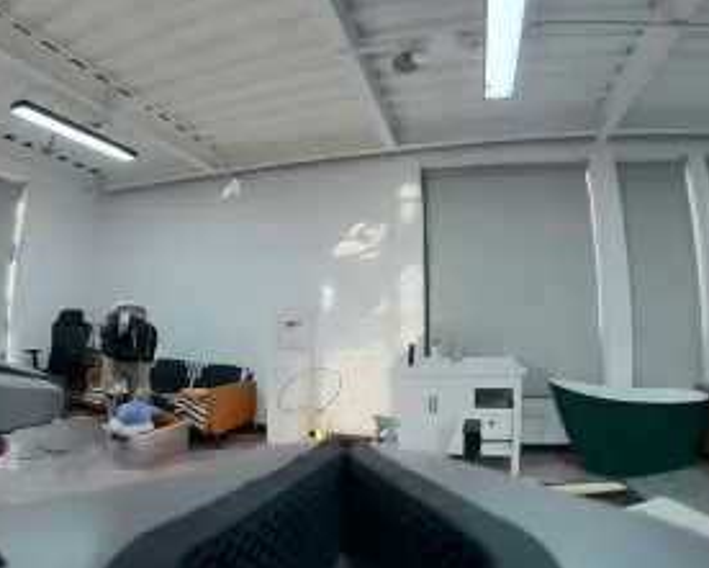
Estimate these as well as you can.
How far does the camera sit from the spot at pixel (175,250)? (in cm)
401.9
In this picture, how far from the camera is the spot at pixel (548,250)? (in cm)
318.7
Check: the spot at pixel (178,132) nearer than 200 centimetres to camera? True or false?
False.
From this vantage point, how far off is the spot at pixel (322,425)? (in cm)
342.8
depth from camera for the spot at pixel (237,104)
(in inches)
112.8
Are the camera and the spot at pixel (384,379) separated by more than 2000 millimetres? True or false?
True.
